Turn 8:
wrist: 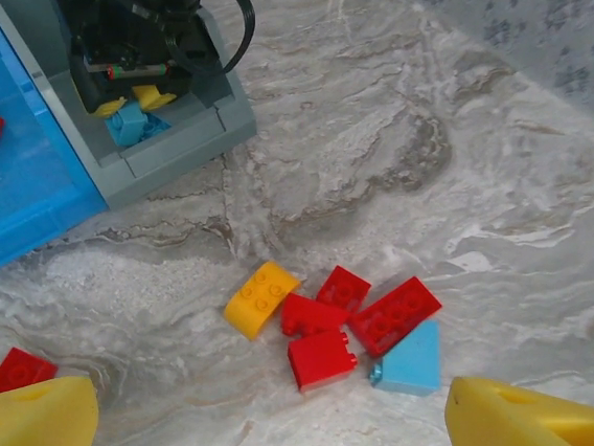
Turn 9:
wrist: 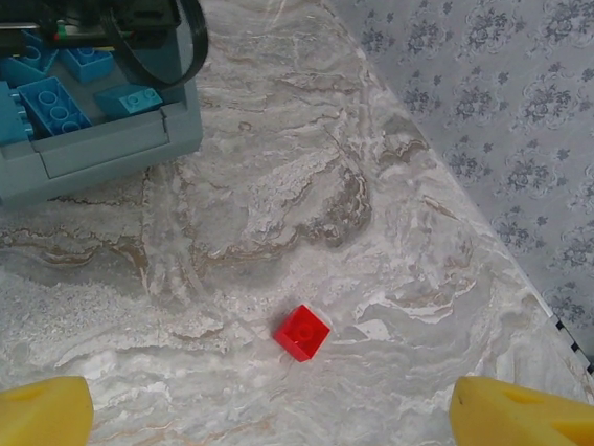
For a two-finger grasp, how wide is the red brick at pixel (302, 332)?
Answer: about 35 mm
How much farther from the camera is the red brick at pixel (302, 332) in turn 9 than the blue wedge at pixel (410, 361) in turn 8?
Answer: 42 mm
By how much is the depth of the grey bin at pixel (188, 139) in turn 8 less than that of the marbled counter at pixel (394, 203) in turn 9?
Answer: 91 mm
